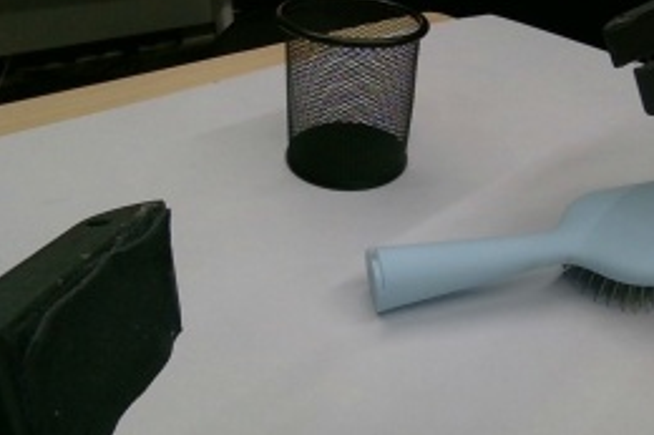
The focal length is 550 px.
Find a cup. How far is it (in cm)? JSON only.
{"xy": [338, 71], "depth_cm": 30.2}
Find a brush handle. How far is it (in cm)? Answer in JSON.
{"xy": [416, 272], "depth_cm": 25.8}
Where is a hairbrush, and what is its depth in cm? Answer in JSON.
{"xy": [632, 242], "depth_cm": 27.1}
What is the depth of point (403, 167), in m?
0.37
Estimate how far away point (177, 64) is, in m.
2.02
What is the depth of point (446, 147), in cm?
40.8
